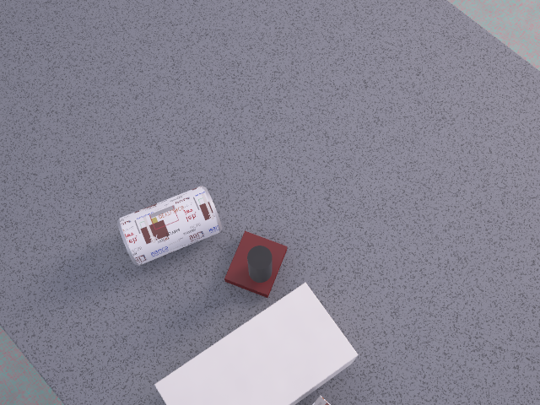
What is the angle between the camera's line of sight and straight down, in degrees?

22

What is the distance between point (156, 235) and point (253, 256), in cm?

13

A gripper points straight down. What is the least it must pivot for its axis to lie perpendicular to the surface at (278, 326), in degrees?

0

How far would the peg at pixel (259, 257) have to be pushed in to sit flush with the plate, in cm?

6

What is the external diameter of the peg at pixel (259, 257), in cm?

3

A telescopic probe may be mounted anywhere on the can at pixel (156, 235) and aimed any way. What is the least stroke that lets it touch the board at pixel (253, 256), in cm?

3

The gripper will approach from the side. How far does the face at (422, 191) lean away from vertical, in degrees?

90

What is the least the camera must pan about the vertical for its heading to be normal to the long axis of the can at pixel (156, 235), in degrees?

24

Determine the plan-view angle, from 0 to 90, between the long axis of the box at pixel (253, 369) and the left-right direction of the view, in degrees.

34

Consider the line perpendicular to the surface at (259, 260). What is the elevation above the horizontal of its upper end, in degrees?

90

